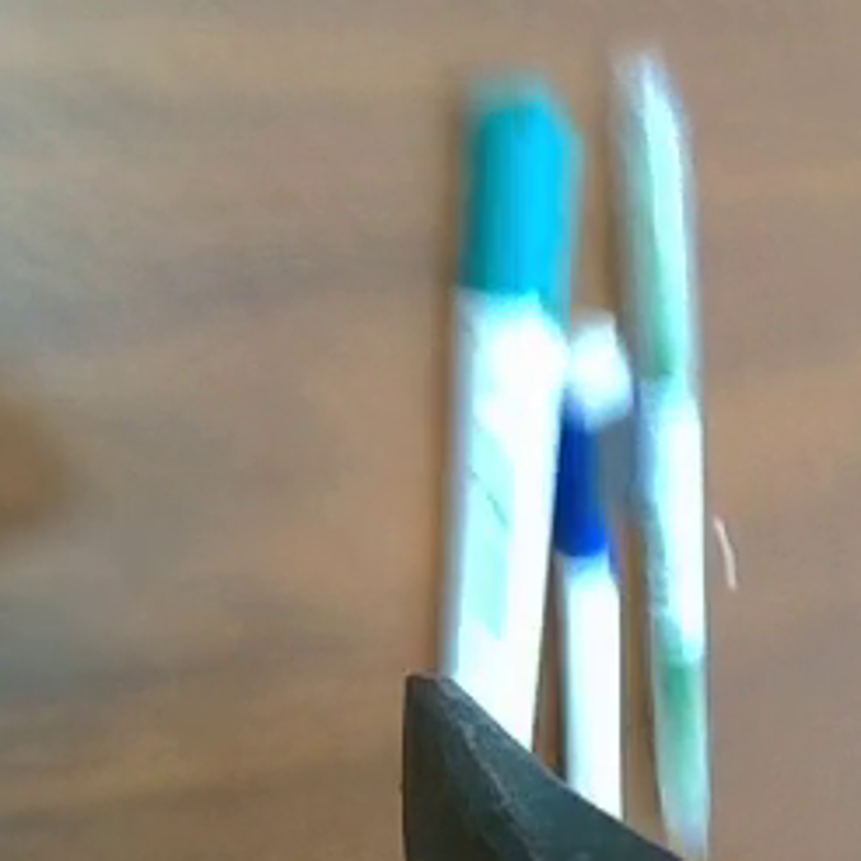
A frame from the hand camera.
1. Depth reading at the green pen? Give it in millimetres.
214 mm
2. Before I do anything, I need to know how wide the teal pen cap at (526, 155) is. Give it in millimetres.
16 mm
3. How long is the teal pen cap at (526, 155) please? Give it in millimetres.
31 mm
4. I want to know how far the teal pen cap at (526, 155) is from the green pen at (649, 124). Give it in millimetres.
34 mm
